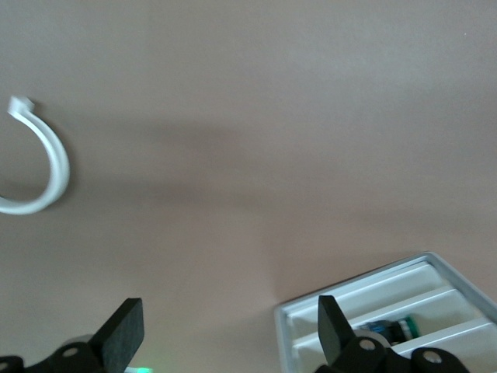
How far are you from the small bolt at (432, 357)? Measure from the fingertips. [cm] A rough figure will do. Leave out the unit.
Answer: 10
